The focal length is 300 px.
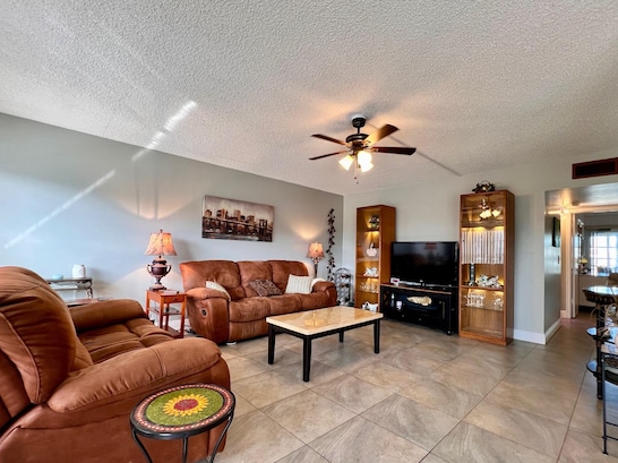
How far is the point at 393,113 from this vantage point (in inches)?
112

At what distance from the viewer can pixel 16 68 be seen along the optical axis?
7.43 feet

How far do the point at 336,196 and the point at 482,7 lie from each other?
4975 mm

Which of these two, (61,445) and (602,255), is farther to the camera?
(602,255)

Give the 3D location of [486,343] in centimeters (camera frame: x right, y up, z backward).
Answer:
(234, -150, -397)

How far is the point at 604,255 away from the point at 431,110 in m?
6.40

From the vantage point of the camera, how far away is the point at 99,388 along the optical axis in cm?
116

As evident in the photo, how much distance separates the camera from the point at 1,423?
104cm

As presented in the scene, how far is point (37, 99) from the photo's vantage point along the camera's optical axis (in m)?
2.71

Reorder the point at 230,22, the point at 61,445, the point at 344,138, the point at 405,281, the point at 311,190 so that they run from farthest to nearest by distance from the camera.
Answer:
the point at 311,190 > the point at 405,281 > the point at 344,138 > the point at 230,22 > the point at 61,445

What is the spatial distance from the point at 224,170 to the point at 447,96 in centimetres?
334

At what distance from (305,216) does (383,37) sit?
417 centimetres

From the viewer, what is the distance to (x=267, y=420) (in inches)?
77.2

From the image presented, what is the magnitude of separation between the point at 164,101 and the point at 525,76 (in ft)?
9.61

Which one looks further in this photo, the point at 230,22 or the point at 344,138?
the point at 344,138

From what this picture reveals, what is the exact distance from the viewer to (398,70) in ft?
7.29

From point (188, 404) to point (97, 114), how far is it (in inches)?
123

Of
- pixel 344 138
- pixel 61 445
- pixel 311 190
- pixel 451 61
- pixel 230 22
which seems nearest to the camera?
pixel 61 445

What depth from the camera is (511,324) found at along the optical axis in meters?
4.25

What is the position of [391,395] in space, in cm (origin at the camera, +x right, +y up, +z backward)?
(66, -133, -238)

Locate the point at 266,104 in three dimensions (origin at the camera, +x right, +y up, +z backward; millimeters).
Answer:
(-394, 1139, -2724)

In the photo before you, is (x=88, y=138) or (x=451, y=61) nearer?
(x=451, y=61)

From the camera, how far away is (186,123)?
3196mm
